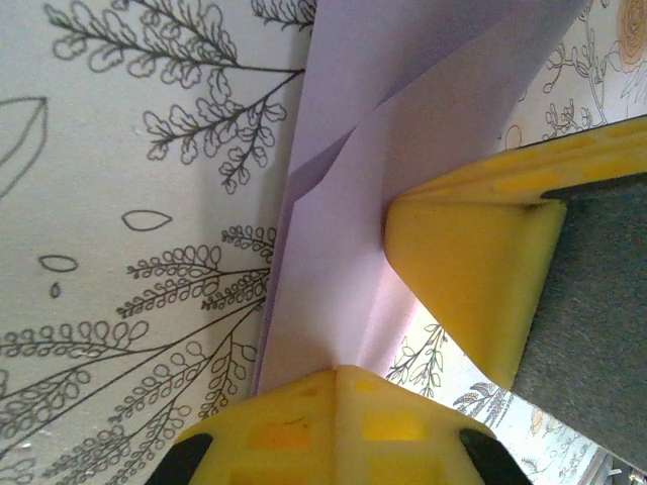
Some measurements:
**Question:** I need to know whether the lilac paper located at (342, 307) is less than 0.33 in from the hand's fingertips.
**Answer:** No

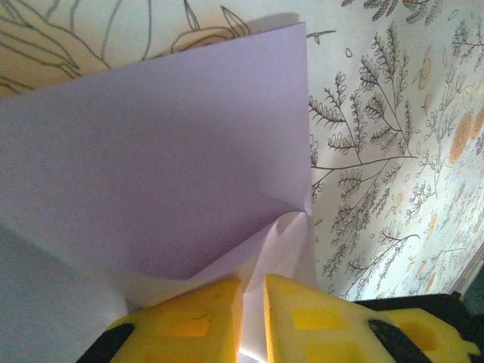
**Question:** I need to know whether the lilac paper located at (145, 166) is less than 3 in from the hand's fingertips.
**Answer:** Yes

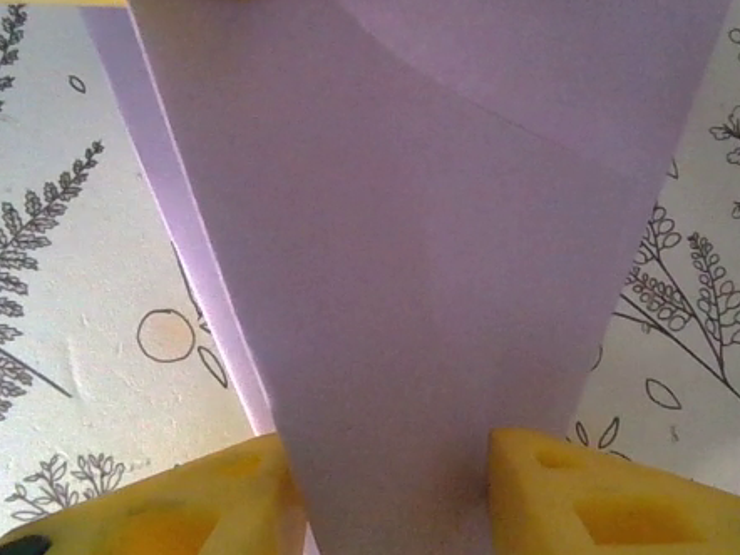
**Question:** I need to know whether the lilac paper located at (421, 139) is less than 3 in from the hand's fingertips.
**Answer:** Yes

